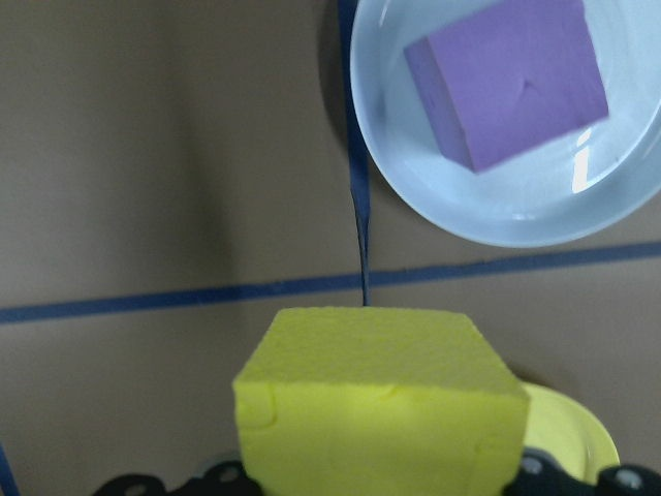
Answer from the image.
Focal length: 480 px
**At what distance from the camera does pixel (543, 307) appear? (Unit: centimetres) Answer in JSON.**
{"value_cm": 29.1}

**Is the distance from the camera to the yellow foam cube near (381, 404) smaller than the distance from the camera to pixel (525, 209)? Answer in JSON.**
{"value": true}

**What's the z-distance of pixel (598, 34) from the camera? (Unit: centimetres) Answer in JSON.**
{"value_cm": 24.4}

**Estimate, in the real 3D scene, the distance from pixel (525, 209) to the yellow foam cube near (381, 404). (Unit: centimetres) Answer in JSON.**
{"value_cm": 20.0}

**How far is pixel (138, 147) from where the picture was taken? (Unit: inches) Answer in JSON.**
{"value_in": 10.0}

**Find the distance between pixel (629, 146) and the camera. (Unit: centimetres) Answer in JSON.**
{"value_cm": 26.2}

